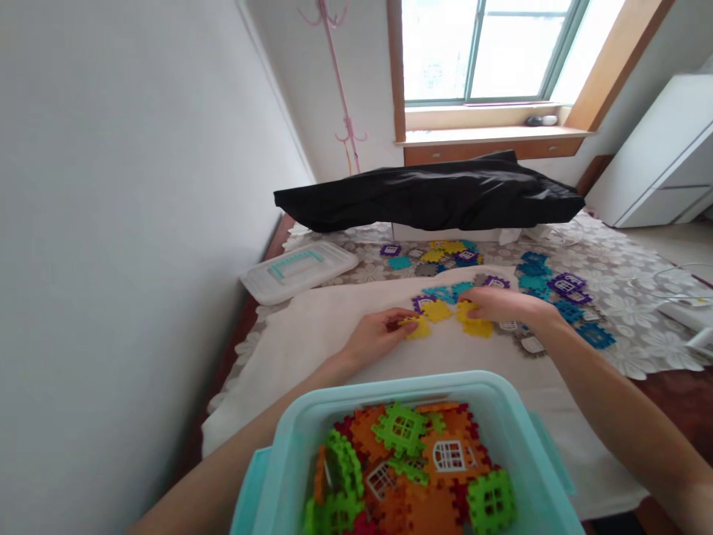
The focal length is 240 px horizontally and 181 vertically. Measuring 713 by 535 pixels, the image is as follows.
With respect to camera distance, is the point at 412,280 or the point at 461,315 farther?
the point at 412,280

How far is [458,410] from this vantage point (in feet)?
0.99

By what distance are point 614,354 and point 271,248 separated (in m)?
0.82

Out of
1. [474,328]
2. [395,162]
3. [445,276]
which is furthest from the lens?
[395,162]

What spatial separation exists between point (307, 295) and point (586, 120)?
102.86 inches

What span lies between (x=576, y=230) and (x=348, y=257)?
26.71 inches

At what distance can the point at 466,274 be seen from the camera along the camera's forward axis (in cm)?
49.4

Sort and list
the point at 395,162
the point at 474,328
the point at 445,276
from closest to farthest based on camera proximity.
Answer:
the point at 474,328
the point at 445,276
the point at 395,162

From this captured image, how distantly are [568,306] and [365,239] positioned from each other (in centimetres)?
53.5

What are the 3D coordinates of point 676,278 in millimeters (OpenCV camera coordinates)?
(740, 37, 400)

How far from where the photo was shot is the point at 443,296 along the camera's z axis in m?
0.47

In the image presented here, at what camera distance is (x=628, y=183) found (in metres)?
1.43

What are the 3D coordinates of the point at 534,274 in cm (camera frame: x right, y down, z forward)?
(41.0, 2.2, 47.4)

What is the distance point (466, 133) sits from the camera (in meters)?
1.62

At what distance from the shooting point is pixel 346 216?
59.1cm

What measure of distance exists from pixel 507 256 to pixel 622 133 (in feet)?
7.31

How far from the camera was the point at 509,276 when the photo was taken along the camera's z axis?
46.8cm

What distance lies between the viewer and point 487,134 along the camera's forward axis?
1586 millimetres

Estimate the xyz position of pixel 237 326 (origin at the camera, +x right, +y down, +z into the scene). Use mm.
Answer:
(-224, 152, 526)

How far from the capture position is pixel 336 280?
0.56 meters

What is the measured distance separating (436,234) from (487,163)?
27.9 cm
